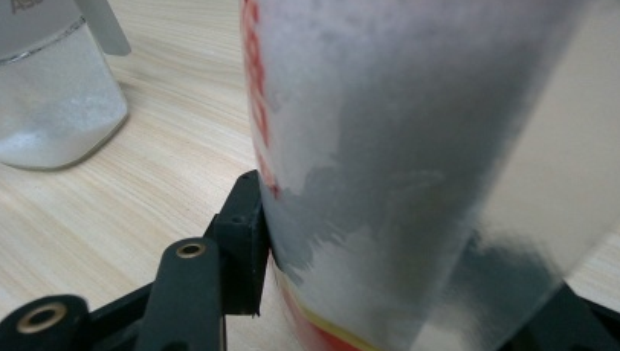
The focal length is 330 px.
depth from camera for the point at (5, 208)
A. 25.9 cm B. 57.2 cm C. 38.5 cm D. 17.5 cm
D
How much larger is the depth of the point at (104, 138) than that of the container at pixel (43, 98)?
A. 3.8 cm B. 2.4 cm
A
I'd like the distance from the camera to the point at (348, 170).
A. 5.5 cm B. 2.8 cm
A
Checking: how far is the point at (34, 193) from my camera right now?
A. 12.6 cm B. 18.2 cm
B
